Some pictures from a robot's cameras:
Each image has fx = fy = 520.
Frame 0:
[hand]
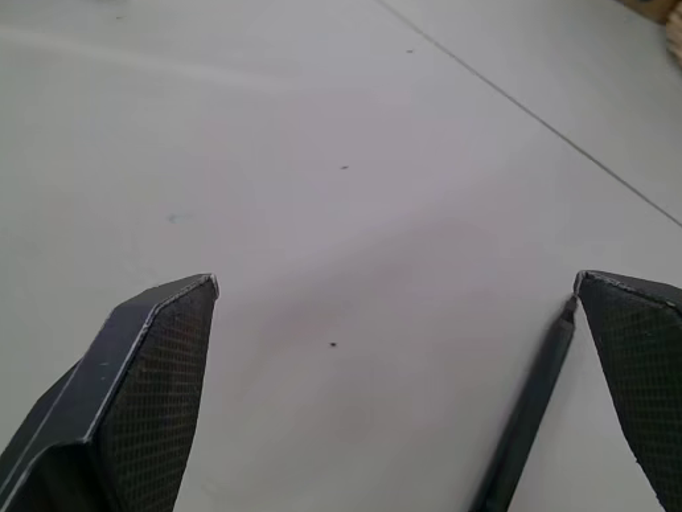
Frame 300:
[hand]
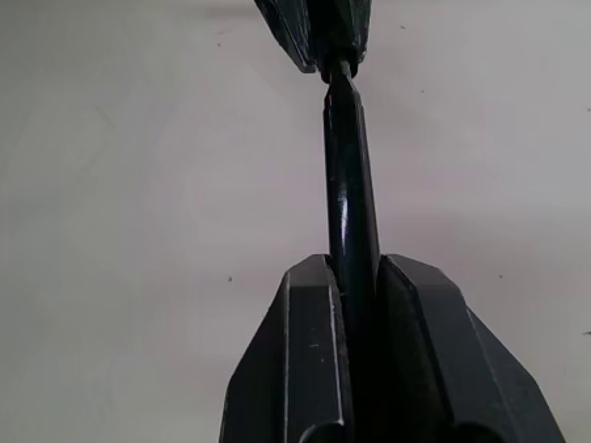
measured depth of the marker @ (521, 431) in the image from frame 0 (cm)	17.5
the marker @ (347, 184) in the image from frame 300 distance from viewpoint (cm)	10.2
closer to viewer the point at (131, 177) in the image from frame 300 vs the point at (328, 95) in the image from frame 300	point at (328, 95) in the image from frame 300
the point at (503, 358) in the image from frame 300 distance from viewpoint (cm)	6.5
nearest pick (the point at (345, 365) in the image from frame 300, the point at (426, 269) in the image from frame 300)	point at (345, 365) in the image from frame 300
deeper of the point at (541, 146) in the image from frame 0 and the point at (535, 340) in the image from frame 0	point at (541, 146) in the image from frame 0
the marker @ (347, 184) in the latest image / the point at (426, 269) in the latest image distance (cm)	2.6
